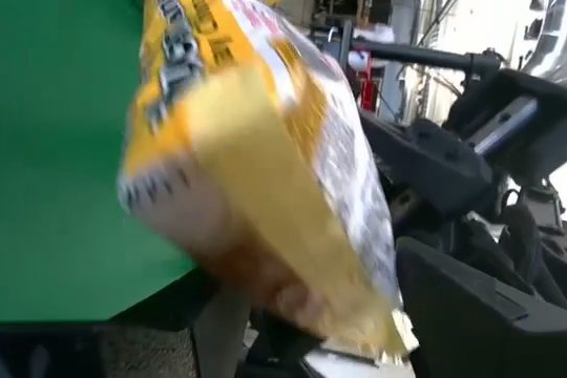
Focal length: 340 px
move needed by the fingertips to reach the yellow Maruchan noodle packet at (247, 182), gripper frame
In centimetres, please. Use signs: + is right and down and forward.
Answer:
(-1.9, -3.6, -3.9)
